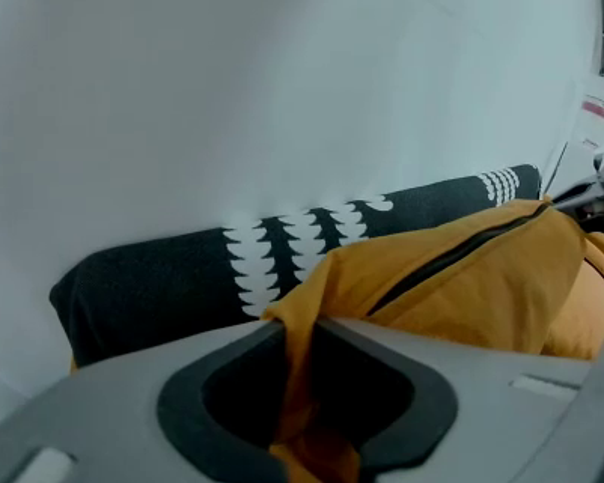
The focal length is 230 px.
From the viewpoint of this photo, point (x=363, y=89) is 0.228 meters away.
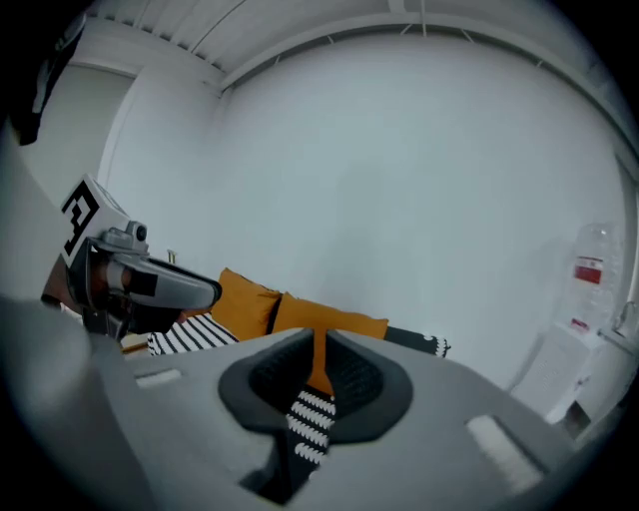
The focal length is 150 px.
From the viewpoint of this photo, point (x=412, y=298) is 0.616 meters away.
